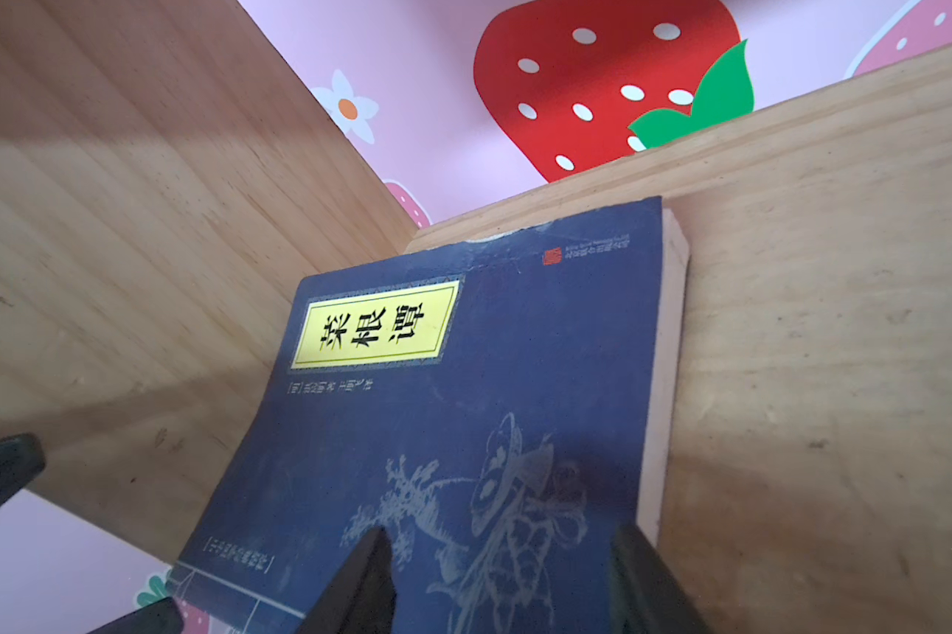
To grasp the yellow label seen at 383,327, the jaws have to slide left.
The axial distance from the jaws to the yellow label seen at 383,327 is 10.5 centimeters.
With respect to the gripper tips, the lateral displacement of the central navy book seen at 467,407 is 0.9 centimeters left.
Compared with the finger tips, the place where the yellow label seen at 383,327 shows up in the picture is higher.
